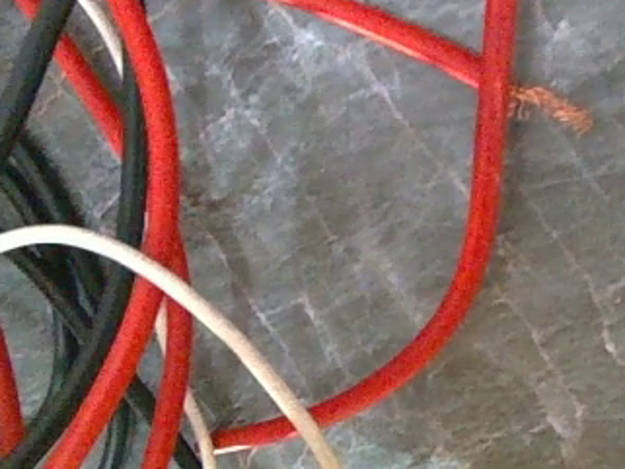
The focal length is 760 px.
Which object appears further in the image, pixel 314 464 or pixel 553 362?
pixel 314 464

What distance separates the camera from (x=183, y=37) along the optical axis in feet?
0.333

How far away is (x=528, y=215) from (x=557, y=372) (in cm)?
2.0

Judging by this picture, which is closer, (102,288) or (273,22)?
(273,22)

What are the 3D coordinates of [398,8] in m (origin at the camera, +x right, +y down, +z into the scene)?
(0.010, -0.026, 0.087)

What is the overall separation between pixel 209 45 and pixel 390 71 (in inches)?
1.00

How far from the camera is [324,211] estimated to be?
0.098 metres

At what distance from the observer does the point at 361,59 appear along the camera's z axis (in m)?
0.090

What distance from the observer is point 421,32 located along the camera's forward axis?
8.5 centimetres

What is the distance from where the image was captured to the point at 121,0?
0.289 feet

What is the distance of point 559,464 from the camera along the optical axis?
0.302ft

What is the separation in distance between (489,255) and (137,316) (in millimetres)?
39

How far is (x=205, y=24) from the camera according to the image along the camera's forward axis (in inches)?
3.92

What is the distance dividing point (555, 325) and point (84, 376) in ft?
0.183

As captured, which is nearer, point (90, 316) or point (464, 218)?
point (464, 218)

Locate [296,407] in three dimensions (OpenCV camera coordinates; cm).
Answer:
(-0.2, 1.9, 8.7)

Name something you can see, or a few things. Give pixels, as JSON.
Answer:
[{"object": "red strand", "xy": [491, 53]}, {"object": "white strand", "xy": [59, 238]}]

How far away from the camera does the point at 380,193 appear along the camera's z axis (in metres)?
0.094
